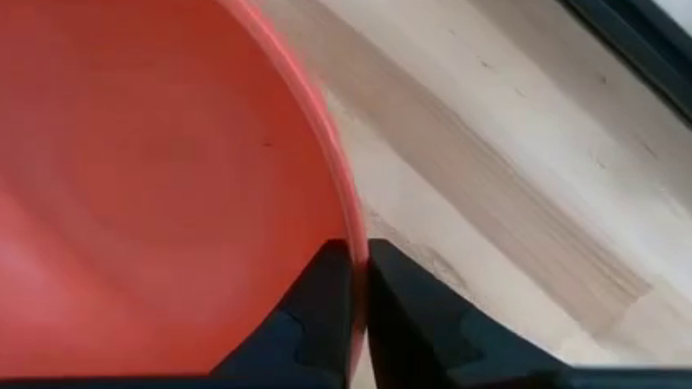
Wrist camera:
From where the picture was taken, the surface at (22,295) is about 144 millimeters away.
Behind the surface at (189,384), at a greater camera distance, sits the surface at (553,336), by 240 millimeters.
The surface at (182,116) lies at roughly 129 millimeters from the camera.
